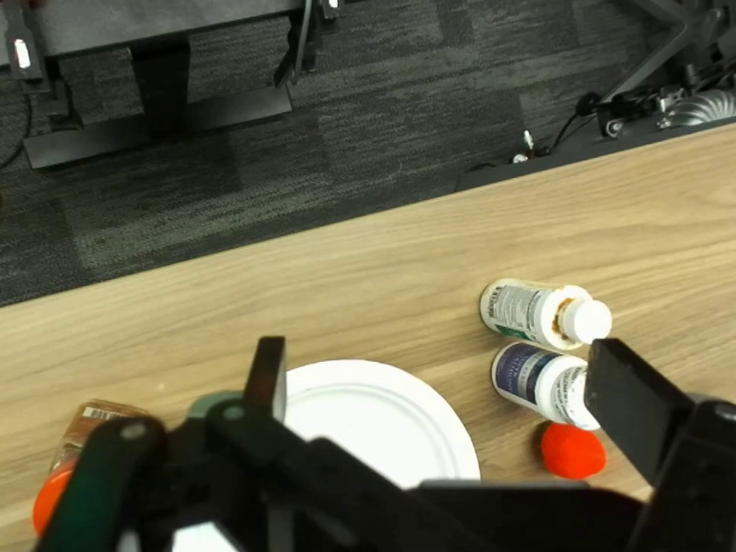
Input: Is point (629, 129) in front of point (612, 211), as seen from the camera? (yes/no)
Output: No.
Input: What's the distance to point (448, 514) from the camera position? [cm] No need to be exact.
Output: 9 centimeters.
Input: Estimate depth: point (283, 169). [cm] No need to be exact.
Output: 145 centimeters.
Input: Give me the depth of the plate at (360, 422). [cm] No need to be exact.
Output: 40 centimeters.
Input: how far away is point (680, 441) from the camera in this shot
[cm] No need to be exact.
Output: 10 centimeters.
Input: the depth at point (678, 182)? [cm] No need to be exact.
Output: 48 centimeters.
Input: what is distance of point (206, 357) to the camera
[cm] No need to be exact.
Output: 37 centimeters.
